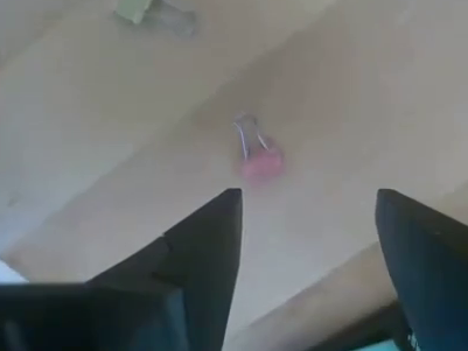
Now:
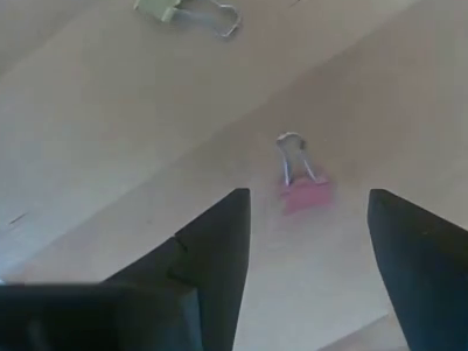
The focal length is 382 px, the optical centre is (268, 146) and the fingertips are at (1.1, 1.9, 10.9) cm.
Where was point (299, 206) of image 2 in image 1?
[258, 173]
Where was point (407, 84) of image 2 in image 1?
[339, 66]
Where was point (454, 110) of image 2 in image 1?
[379, 85]
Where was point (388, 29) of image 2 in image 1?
[319, 21]
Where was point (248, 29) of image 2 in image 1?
[205, 28]
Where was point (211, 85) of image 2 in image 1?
[177, 76]
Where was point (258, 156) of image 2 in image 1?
[219, 134]
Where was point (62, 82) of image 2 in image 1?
[49, 77]
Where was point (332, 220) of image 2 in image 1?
[286, 185]
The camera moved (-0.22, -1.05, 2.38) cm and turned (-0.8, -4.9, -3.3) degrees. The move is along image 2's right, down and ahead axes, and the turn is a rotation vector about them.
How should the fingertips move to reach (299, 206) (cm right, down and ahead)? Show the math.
Match in image 1: (258, 173)
Lens distortion: small
Corrected for the turn = (258, 173) rotated by (0.8, 4.9, 3.3) degrees = (289, 168)
Parallax in y = 168 − 206 = -38 px
Pixels from centre = 168 − 146 = 22 px
Depth = (focal length × move down − pixels from centre × move ahead) / parallax = (382 × (-1.05) − 22 × 2.38) / (-38) = (-401.1 − 52.36) / (-38) = -453.46 / (-38) = 11.9 cm
Right of the camera = (x − centre x) × depth / focal length = (299 − 268) × 11.9 / 382 = 1.0 cm
Down from the camera = (y − centre y) × depth / focal length = (206 − 146) × 11.9 / 382 = 1.9 cm
Offset = (right, down, depth) − fingertips = (1.0, 1.9, 11.9) − (1.1, 1.9, 10.9) = (-0.1, 0.0, 1.0) cm
Between the fingers? maybe
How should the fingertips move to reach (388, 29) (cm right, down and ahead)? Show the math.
Match in image 1: (319, 21)
Lens distortion: small
Corrected for the turn = (319, 21) rotated by (0.8, 4.9, 3.3) degrees = (360, 17)
Parallax in x = 360 − 388 = -28 px
Pixels from centre = 360 − 268 = 92 px
Depth = (focal length × move right − pixels from centre × move ahead) / parallax = (382 × (-0.22) − 92 × 2.38) / (-28) = (-84.04 − 218.96) / (-28) = -303 / (-28) = 10.8 cm
Right of the camera = (x − centre x) × depth / focal length = (388 − 268) × 10.8 / 382 = 3.4 cm
Down from the camera = (y − centre y) × depth / focal length = (29 − 146) × 10.8 / 382 = -3.3 cm
Offset = (right, down, depth) − fingertips = (3.4, -3.3, 10.8) − (1.1, 1.9, 10.9) = (2.3, -5.2, -0.1) cm
Between the fingers? no
